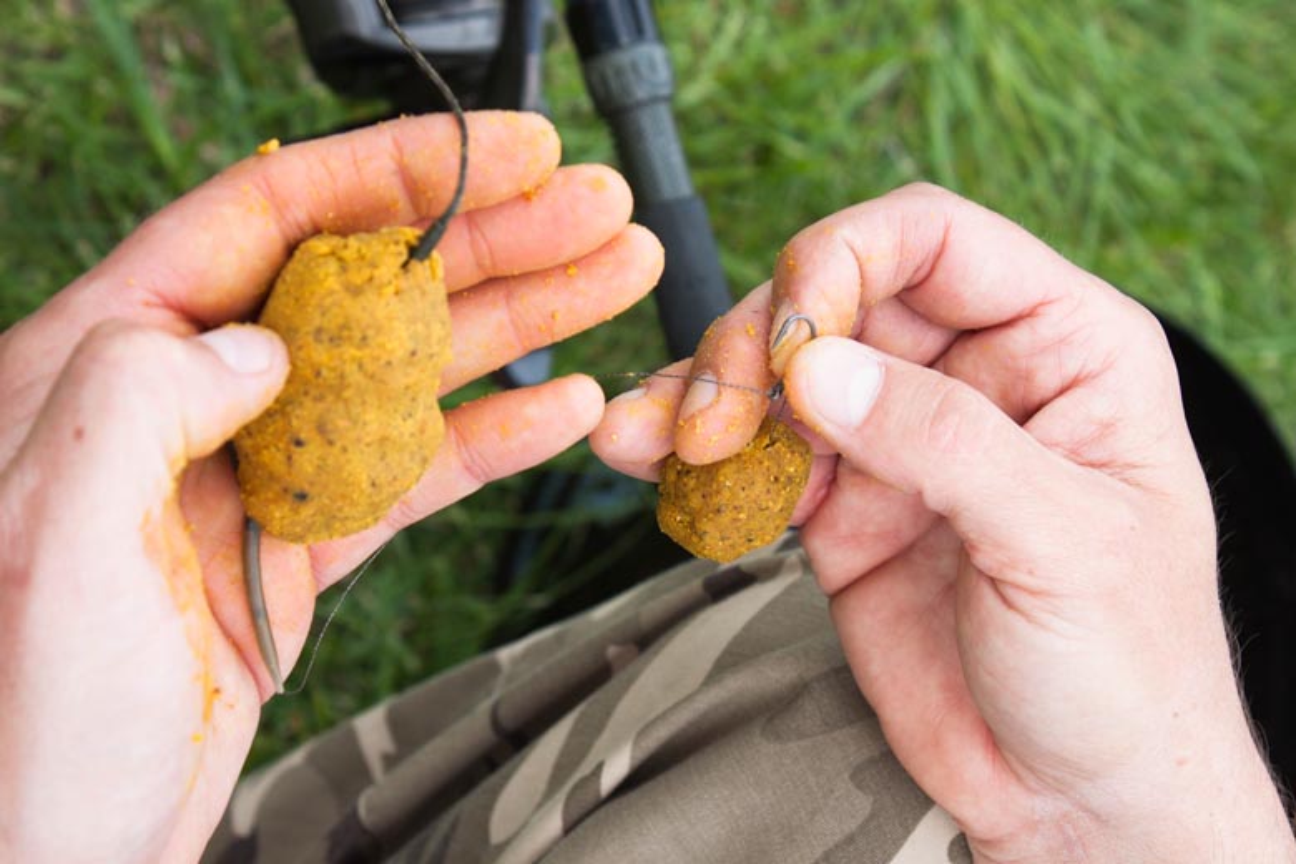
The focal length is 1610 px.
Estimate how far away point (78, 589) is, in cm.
25.4
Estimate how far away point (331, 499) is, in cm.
27.9
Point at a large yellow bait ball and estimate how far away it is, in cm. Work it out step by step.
Position in the image: (348, 384)
Edge pixels: (308, 540), (391, 228)
Apparent span = sqrt((391 - 308)^2 + (540 - 228)^2) = 323 px
Actual span: about 5.5 cm
Distance from the camera = focal length * actual span / apparent span = 1610 * 5.5 / 323 = 27.4 cm
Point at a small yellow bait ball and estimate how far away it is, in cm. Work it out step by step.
Position in the image: (735, 495)
Edge pixels: (667, 534), (810, 452)
Apparent span = sqrt((810 - 667)^2 + (534 - 452)^2) = 165 px
Actual span: about 3.1 cm
Distance from the camera = focal length * actual span / apparent span = 1610 * 3.1 / 165 = 30.2 cm
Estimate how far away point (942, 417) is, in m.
0.281
